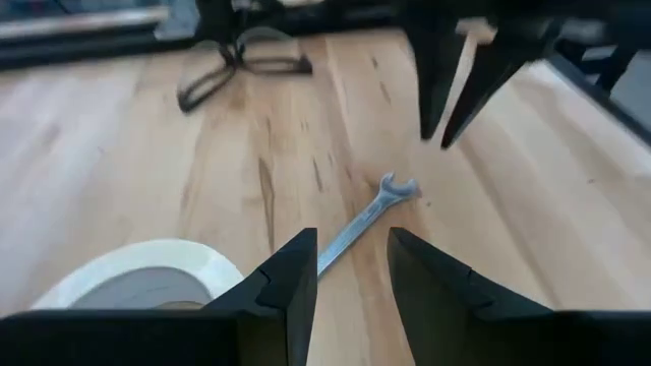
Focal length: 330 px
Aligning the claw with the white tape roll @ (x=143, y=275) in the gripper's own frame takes 10.5 cm left and 4.5 cm down.
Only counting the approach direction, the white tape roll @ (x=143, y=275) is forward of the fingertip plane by 4.5 cm.
